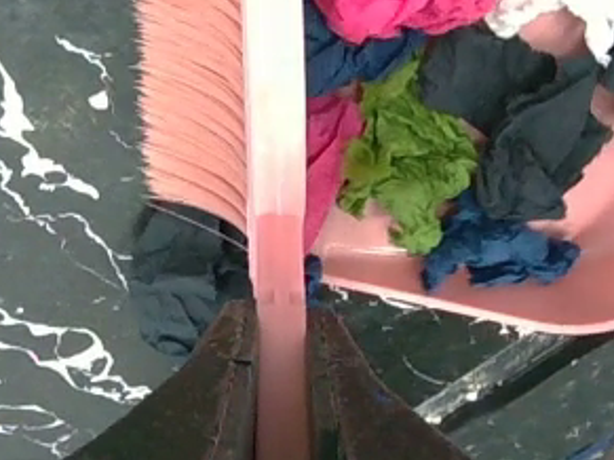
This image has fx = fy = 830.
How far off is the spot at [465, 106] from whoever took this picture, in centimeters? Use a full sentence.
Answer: In camera coordinates, the spot at [465, 106] has a depth of 23.6 centimeters.
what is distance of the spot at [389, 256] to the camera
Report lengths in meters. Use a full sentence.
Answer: From the viewpoint of this photo, the spot at [389, 256] is 0.279 meters away.
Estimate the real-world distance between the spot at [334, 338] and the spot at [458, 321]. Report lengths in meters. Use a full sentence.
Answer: Going straight from the spot at [334, 338] to the spot at [458, 321] covers 0.217 meters.
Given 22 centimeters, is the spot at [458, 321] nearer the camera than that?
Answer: Nope
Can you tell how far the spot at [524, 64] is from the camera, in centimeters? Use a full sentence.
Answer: In this image, the depth of the spot at [524, 64] is roughly 22.9 centimeters.
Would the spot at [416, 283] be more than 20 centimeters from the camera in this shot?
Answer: Yep
